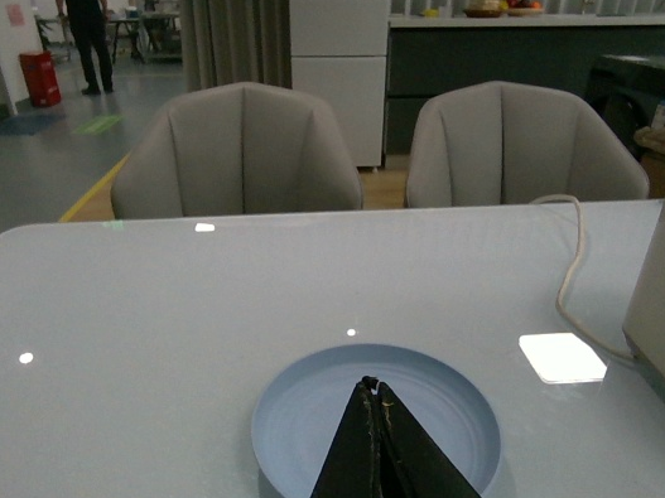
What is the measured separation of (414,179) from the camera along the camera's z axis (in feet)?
3.130

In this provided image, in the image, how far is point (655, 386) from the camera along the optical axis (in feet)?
1.546

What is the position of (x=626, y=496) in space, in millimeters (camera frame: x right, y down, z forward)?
(217, 183, 368)

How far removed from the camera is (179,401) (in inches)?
17.74

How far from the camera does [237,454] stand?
39.7 cm

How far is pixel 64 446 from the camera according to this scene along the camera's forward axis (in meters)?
0.403

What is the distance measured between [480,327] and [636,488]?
8.44 inches

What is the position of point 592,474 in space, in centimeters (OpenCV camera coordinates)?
(20.0, 17.4, 38.4)

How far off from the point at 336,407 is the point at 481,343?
181 mm

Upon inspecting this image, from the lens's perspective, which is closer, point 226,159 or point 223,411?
point 223,411

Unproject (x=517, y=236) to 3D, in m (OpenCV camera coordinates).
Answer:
(0.278, -0.018, 0.767)

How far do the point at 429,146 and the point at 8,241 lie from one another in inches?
29.44

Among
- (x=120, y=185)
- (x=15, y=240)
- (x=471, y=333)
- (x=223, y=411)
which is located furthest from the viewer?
(x=120, y=185)

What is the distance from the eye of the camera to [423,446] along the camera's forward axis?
3.05 inches

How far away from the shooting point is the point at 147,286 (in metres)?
0.638

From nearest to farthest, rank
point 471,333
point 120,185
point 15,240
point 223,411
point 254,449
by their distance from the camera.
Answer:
point 254,449
point 223,411
point 471,333
point 15,240
point 120,185

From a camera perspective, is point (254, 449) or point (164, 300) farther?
point (164, 300)

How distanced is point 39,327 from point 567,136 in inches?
38.94

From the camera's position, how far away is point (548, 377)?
48.1 cm

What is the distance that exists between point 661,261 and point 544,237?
0.306 m

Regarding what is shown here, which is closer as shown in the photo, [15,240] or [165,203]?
[15,240]

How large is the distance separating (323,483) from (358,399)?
0.071 feet

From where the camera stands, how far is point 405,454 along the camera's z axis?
7.6 cm
